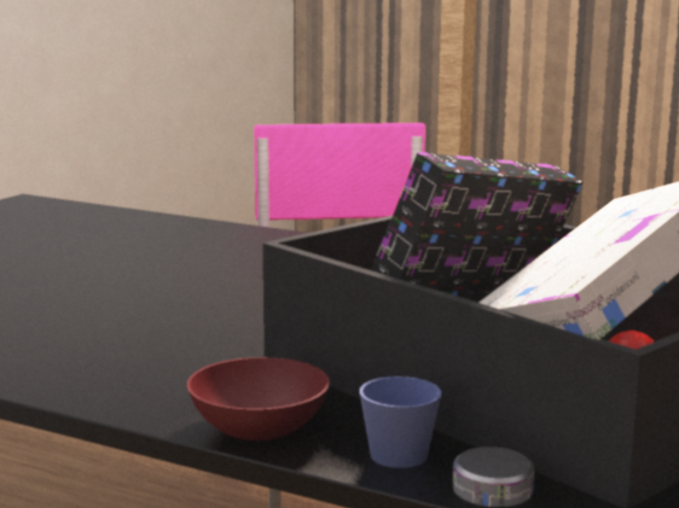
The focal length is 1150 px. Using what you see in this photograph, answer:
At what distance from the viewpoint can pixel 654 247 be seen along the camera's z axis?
1.24m

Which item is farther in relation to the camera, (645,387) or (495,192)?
(495,192)

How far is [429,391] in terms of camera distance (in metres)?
1.31

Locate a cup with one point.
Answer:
(396,425)

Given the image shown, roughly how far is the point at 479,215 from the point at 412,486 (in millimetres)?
404

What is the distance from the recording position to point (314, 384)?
1408mm

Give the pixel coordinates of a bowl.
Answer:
(255,392)

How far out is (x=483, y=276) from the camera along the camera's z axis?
1.56 meters

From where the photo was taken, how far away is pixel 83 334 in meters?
1.71

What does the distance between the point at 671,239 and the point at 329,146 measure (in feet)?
5.31

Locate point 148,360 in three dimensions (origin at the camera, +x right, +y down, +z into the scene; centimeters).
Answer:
(-26.9, 14.9, 160.7)

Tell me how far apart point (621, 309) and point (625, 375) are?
0.268ft

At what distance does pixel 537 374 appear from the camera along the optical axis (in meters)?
1.25

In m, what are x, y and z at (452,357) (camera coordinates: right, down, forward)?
(0.132, 0.121, 1.336)

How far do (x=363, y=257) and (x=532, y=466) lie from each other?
0.55 metres

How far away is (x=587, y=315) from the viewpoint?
3.883 feet

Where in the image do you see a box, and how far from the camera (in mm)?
(474, 222), 1483 mm

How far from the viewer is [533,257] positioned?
5.269 ft
